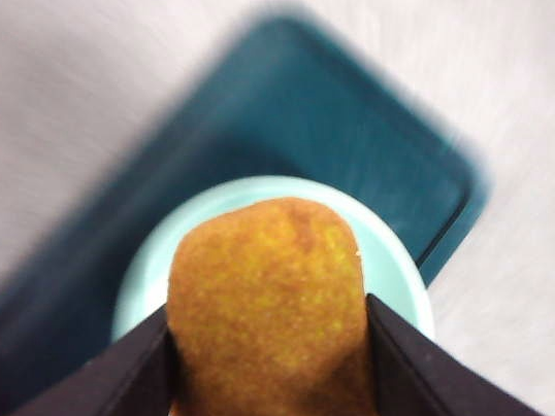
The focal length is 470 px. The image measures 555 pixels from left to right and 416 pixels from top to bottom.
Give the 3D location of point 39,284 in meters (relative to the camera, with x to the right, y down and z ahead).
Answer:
(-0.116, 0.037, 0.229)

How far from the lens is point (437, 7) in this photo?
0.28m

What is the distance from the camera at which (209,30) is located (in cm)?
26.2

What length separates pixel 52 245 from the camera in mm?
234

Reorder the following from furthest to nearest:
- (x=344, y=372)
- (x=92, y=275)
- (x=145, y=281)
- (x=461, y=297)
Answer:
(x=461, y=297) → (x=92, y=275) → (x=145, y=281) → (x=344, y=372)

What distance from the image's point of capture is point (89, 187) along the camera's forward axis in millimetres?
242

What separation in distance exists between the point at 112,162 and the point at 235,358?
18.0 cm

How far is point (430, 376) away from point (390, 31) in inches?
9.32

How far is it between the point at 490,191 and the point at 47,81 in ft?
0.82

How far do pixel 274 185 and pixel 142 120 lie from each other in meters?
0.09

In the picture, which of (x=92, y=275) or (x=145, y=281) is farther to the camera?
(x=92, y=275)

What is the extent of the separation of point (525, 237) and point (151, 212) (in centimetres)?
20.7

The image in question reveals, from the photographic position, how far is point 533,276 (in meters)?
0.27

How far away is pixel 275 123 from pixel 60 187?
4.64 inches

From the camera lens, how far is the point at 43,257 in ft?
0.76

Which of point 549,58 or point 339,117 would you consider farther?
point 549,58

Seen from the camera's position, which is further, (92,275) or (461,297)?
(461,297)

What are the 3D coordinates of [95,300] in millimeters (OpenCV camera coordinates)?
(-90, 46, 232)

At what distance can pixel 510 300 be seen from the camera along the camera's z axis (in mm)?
261

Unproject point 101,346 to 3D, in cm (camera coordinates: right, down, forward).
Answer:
(-8.5, 6.7, 22.9)

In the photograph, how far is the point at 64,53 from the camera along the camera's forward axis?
0.25 meters

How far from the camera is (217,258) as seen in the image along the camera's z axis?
100 mm

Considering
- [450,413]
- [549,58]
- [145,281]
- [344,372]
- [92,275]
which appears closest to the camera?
[450,413]
